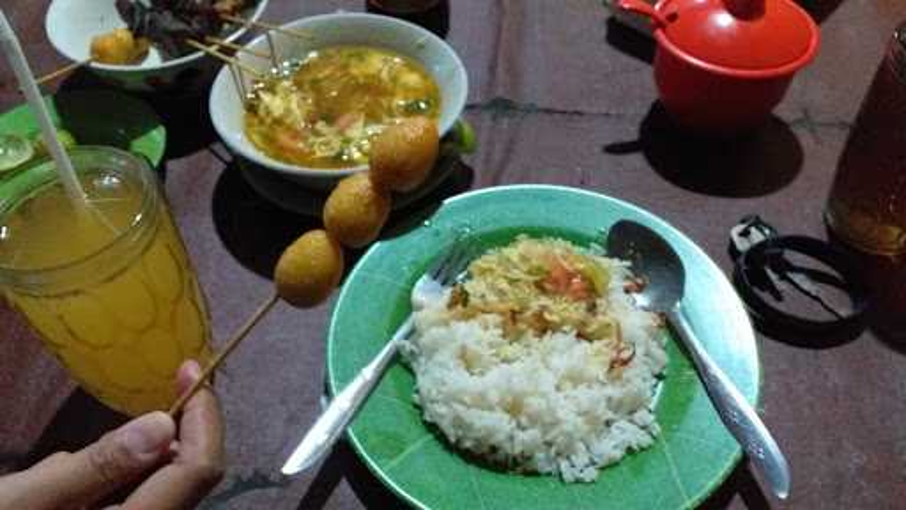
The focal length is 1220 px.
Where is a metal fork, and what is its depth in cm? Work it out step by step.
Pixel: (374, 367)
Edges: (292, 473), (466, 243)
Apparent span = √((466 - 292)² + (473 - 243)²) = 288 px
Physical span ≈ 14.1 cm
Depth = focal length × physical span / apparent span = 1220 × 14.1 / 288 = 59.7 cm
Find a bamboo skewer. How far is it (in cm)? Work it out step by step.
Pixel: (223, 355)
Edges: (170, 415), (276, 294)
Apparent span = √((276 - 170)² + (415 - 294)²) = 161 px
Physical span ≈ 6.9 cm
Depth = focal length × physical span / apparent span = 1220 × 6.9 / 161 = 52.3 cm
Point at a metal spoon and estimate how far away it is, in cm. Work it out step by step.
Pixel: (714, 379)
Edges: (621, 224), (784, 496)
Apparent span = √((784 - 621)² + (496 - 224)²) = 317 px
Physical span ≈ 16.9 cm
Depth = focal length × physical span / apparent span = 1220 × 16.9 / 317 = 65.0 cm
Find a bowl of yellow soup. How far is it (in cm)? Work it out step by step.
Pixel: (333, 92)
Edges: (213, 123), (460, 61)
Apparent span = √((460 - 213)² + (123 - 61)²) = 255 px
Physical span ≈ 16.2 cm
Depth = focal length × physical span / apparent span = 1220 × 16.2 / 255 = 77.5 cm
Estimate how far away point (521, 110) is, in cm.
81.5
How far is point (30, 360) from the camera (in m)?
0.659
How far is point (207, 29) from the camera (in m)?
0.779
